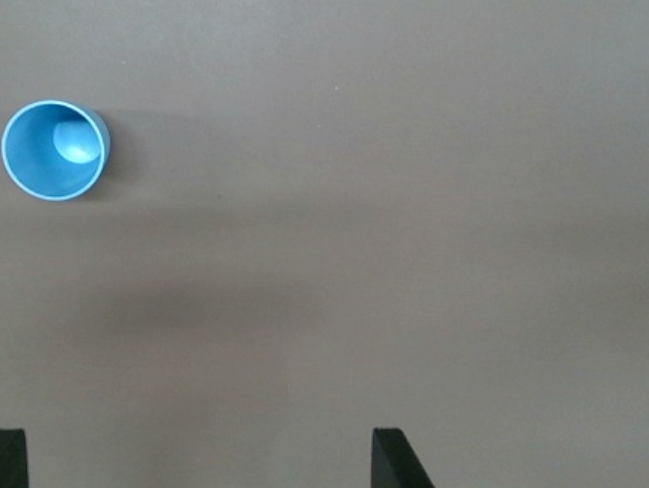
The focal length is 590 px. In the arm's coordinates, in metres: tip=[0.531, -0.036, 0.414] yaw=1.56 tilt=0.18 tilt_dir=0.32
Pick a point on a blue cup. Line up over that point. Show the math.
Blue cup: at (55, 141)
Going straight down, the gripper lands at: (201, 171)
Error right in the image ≈ -0.136 m
Error up in the image ≈ 0.034 m
Image right, in the arm's axes = (cos(yaw), sin(yaw)) = (cos(1.56), sin(1.56)) = (0.011, 1.000)
Image up, in the arm's axes = (-sin(yaw), cos(yaw)) = (-1.000, 0.011)
Move = error right * image right + error up * image up = -0.136 * (0.011, 1.000) + 0.034 * (-1.000, 0.011) = (-0.035, -0.136) m
Goal = tip + move = (0.531, -0.036) + (-0.035, -0.136) = (0.496, -0.172) m
Distance to move = sqrt((-0.035)^2 + (-0.136)^2) = 0.140 m
Lined up already (within 0.02 m)? 0.140 >= 0.02, so no
